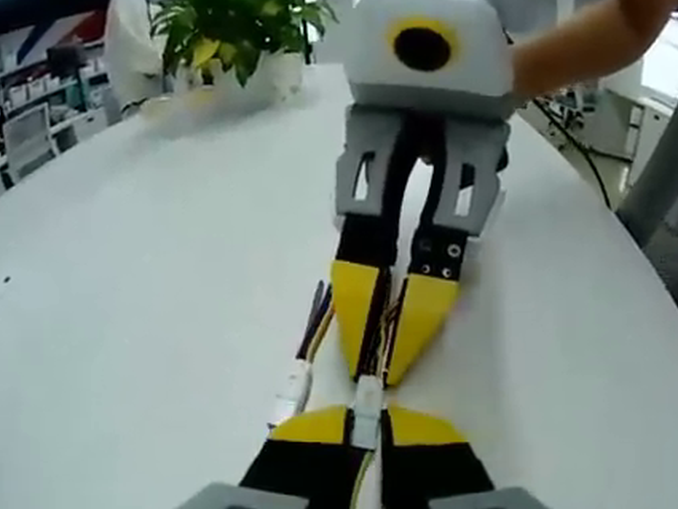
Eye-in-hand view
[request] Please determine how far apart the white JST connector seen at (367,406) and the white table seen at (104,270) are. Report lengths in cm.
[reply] 23.8 cm
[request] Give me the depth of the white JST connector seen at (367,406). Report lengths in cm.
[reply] 12.2 cm
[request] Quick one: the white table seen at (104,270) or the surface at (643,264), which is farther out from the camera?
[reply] the white table seen at (104,270)
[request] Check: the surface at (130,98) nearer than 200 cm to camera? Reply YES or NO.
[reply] YES
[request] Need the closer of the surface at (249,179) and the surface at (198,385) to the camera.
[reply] the surface at (198,385)
